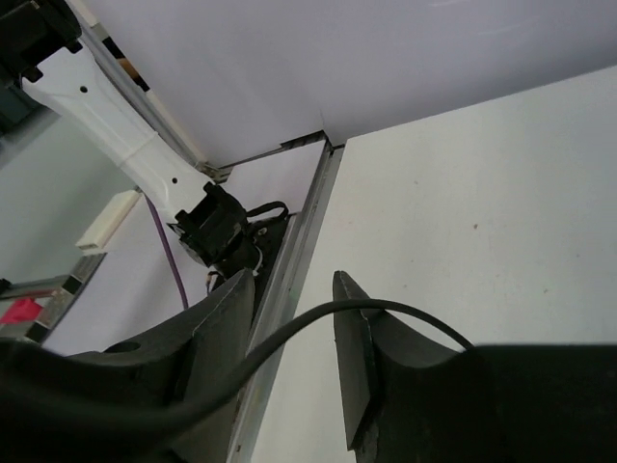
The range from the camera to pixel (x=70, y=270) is 33 inches.
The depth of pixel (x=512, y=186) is 17 inches.
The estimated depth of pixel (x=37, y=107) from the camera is 86 inches.
